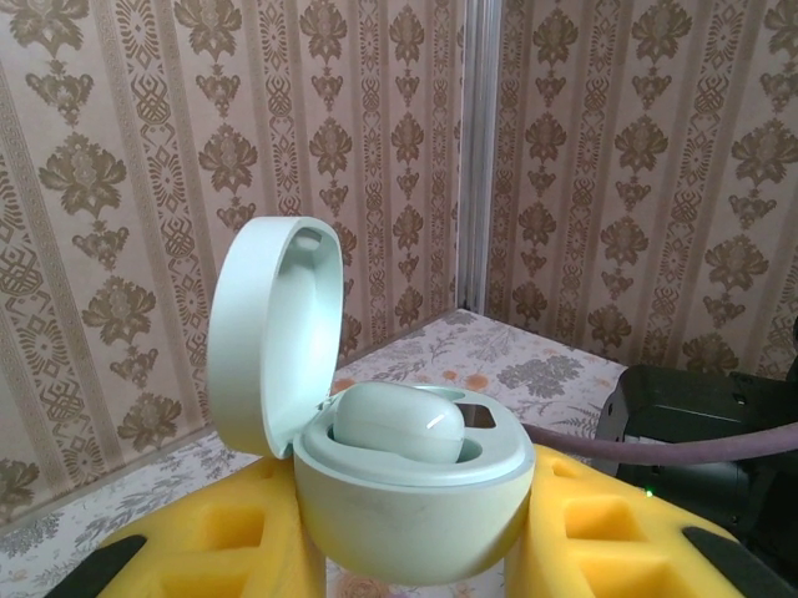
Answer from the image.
Between the seated earbud and the lid, the lens is nearest to the seated earbud.
Along its longest axis, the seated earbud measures 2.0 cm.
In the real scene, the seated earbud at (x=408, y=422) and the charging case at (x=397, y=520) are separated by 1.4 cm, point to point.
The depth of the charging case is 6.2 cm.
